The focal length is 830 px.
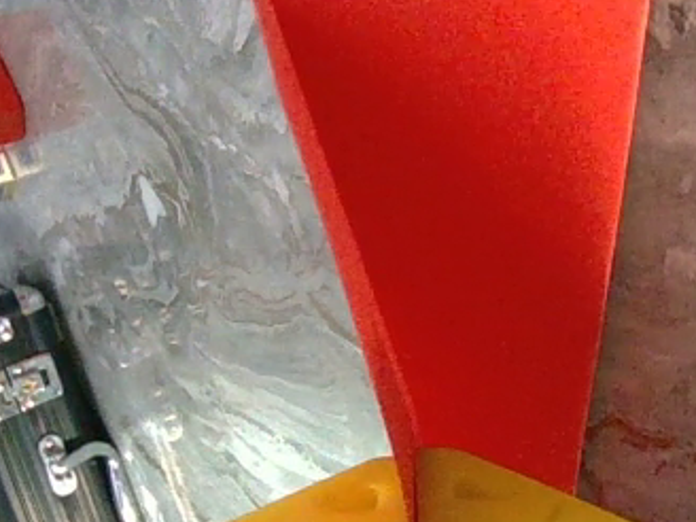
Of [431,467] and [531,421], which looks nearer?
[431,467]

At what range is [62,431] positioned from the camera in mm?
508

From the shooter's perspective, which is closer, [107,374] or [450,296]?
[450,296]

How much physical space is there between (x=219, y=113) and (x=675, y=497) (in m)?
0.139

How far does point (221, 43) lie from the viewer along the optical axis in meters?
0.194

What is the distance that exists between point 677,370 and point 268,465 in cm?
19.0

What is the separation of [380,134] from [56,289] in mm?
439

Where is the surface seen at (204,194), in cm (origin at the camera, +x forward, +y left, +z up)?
(23.8, 4.0, 1.9)

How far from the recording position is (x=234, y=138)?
0.677ft

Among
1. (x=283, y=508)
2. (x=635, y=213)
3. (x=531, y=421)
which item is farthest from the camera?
(x=531, y=421)

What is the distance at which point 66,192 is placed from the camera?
39.5 centimetres

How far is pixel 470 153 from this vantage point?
10.7 centimetres

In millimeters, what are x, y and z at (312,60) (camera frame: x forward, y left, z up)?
(110, 5, 27)

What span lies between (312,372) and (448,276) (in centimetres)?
10.5

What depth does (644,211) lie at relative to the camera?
4.09 inches

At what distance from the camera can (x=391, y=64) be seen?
10.6 cm

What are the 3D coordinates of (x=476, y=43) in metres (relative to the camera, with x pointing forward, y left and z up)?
(0.100, -0.016, 0.027)

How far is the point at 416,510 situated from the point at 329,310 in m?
0.118

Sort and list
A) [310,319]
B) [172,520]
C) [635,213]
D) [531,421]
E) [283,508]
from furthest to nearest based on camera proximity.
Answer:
[172,520], [310,319], [531,421], [635,213], [283,508]

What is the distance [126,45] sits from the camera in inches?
9.93

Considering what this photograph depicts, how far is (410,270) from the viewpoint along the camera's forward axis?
120 millimetres

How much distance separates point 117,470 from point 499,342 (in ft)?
1.451

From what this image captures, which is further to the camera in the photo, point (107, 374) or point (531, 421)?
point (107, 374)
